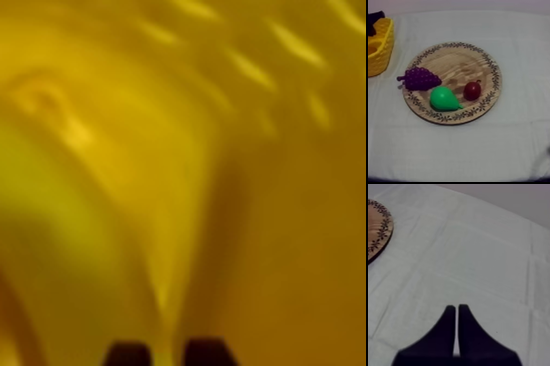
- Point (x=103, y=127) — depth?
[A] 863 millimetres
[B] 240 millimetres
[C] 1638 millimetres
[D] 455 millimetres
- B
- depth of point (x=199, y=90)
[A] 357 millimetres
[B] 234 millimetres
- B
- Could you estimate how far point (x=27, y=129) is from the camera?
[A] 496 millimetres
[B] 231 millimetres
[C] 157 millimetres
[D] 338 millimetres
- B
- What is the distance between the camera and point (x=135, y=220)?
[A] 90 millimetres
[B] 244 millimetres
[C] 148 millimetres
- B
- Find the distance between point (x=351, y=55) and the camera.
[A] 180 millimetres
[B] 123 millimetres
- A
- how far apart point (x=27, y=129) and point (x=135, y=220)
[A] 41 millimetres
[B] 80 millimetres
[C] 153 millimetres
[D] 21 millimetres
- A
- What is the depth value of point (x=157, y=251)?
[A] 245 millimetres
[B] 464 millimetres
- A
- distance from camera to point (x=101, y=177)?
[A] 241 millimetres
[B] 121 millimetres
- A
